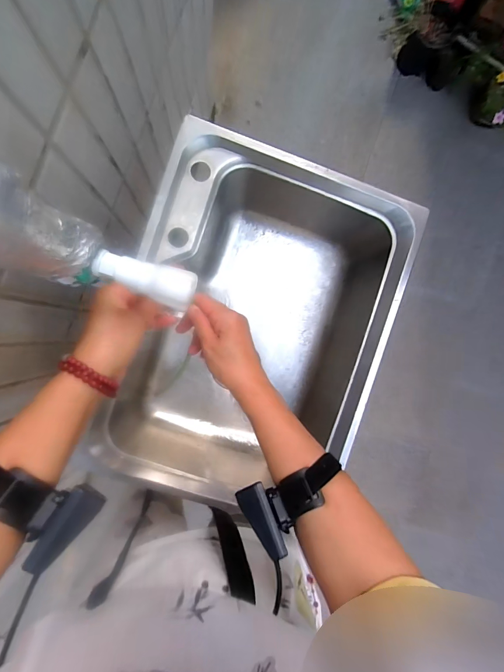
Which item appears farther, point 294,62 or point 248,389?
point 294,62

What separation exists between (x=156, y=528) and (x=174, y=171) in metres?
0.63

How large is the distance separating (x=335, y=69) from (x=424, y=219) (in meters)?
1.10

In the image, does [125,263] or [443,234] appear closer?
[125,263]

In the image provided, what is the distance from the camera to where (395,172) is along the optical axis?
4.501ft

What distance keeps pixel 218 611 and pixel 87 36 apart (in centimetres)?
65.5

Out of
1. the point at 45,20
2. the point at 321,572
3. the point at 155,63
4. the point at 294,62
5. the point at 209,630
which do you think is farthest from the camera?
the point at 294,62

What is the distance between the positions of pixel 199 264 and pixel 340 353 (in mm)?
348

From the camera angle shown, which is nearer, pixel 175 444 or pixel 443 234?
pixel 175 444

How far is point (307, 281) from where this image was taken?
77.4 centimetres

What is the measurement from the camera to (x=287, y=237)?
75.7 centimetres

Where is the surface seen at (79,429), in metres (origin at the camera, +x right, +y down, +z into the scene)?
(-0.156, 0.084, 0.309)

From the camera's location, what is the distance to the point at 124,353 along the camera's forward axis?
333 mm

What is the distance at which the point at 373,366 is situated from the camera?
572 mm

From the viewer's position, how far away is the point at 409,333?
1.34m

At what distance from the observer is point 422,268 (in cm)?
133.6

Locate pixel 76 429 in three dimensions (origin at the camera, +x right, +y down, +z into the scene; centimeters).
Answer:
(-15.8, 8.4, 30.7)

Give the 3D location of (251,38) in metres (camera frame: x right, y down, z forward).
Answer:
(-0.003, -1.094, 1.257)

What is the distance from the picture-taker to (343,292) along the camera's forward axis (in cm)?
73.7

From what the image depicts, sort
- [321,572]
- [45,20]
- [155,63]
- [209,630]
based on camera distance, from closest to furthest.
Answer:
[209,630]
[321,572]
[45,20]
[155,63]

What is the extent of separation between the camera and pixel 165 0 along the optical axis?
610 mm

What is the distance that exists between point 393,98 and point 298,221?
102.1cm

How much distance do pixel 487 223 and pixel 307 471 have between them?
1465mm
